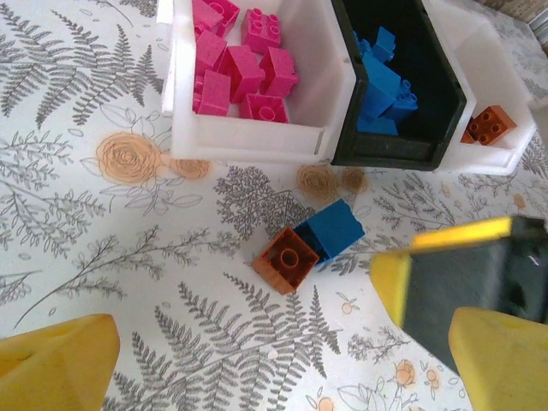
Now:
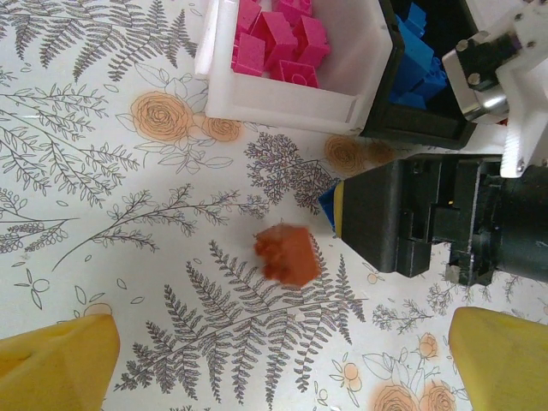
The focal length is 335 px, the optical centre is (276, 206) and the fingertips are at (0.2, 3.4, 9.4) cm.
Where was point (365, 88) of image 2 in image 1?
[332, 120]
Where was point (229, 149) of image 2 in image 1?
[198, 186]
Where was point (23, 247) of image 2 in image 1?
out of view
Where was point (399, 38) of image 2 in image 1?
[362, 70]
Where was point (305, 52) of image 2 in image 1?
[273, 84]
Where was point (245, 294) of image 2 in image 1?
[215, 335]
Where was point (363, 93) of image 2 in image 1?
[330, 125]
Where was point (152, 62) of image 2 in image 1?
[118, 102]
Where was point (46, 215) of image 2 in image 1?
[8, 270]
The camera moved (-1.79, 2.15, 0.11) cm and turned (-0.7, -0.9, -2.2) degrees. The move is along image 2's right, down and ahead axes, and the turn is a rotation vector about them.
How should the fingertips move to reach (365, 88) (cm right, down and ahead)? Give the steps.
Match in image 1: (332, 120)
Lens distortion: small
With the camera's turn undone = (332, 120) rotated by (0.7, 0.9, 2.2) degrees = (341, 118)
Parallax in y = 118 - 88 = 30 px
Pixels from centre = 118 - 206 = -88 px
Depth = (focal length * move down - pixels from centre * move ahead) / parallax = (335 * 2.15 - (-88) * 0.11) / 30 = (720.25 - (-9.68)) / 30 = 729.93 / 30 = 24.3 cm
Right of the camera = (x - centre x) * depth / focal length = (365 - 276) * 24.3 / 335 = 6.5 cm
Down from the camera = (y - centre y) * depth / focal length = (88 - 206) * 24.3 / 335 = -8.6 cm
From the fingertips = (right, down, depth) - fingertips = (6.5, -8.6, 24.3) - (0.2, 3.4, 9.4) = (6.3, -12.0, 14.9) cm
Between the fingers? no
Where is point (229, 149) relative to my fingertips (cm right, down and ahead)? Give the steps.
Match in image 1: (198, 186)
Lens distortion: small
With the camera's turn undone = (198, 186) rotated by (0.7, 0.9, 2.2) degrees = (204, 179)
Parallax in y = 179 - 149 = 30 px
Pixels from centre = 179 - 206 = -27 px
Depth = (focal length * move down - pixels from centre * move ahead) / parallax = (335 * 2.15 - (-27) * 0.11) / 30 = (720.25 - (-2.97)) / 30 = 723.22 / 30 = 24.1 cm
Right of the camera = (x - centre x) * depth / focal length = (229 - 276) * 24.1 / 335 = -3.4 cm
Down from the camera = (y - centre y) * depth / focal length = (149 - 206) * 24.1 / 335 = -4.1 cm
From the fingertips = (right, down, depth) - fingertips = (-3.4, -4.1, 24.1) - (0.2, 3.4, 9.4) = (-3.6, -7.5, 14.7) cm
Between the fingers? no
